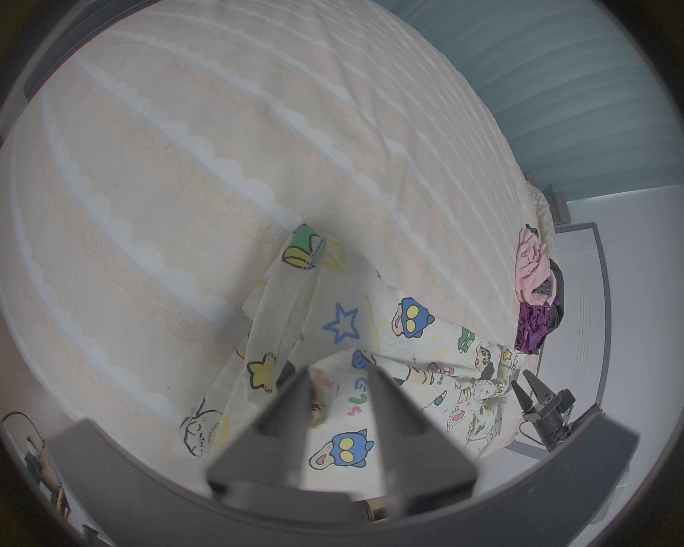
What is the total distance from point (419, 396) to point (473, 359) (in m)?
0.158

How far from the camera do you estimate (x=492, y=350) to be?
25.5cm

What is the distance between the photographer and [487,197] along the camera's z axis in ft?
1.011

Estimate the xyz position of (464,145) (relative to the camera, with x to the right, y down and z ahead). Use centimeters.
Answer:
(25.1, -26.1, 28.6)

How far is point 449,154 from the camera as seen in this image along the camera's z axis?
0.244m

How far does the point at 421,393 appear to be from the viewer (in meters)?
0.129

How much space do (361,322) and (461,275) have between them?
0.187 metres

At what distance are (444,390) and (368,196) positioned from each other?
0.648ft

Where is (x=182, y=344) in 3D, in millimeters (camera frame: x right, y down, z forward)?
(-97, 43, 86)

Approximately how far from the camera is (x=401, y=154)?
18.5cm

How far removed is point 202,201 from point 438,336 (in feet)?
0.801

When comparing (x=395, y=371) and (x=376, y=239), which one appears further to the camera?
(x=376, y=239)

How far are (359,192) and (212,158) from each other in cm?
11.9

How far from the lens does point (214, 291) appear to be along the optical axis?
0.325 ft

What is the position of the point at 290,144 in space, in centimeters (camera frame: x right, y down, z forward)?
(-4.0, -10.3, 12.6)

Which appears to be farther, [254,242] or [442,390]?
[442,390]

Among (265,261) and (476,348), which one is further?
(476,348)

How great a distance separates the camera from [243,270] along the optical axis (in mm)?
108

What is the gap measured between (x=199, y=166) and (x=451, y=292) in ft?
0.911

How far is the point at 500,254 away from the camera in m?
0.316

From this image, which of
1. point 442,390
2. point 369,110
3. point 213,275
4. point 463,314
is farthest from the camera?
point 463,314

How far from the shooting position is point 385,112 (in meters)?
0.182

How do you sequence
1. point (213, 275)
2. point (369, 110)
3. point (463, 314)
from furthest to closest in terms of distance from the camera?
point (463, 314) → point (369, 110) → point (213, 275)
